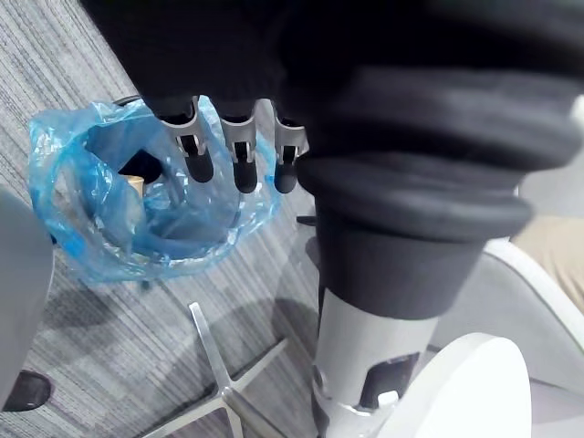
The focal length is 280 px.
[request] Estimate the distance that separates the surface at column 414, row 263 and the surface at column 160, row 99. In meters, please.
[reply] around 0.089 m
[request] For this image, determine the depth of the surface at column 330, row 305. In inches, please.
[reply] around 2.9 in
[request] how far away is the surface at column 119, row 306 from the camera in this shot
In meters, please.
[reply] around 0.554 m
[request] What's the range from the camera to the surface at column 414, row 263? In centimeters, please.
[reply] around 6.0 cm
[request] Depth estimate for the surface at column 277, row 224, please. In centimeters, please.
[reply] around 79.1 cm
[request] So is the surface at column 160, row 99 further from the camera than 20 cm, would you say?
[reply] nope
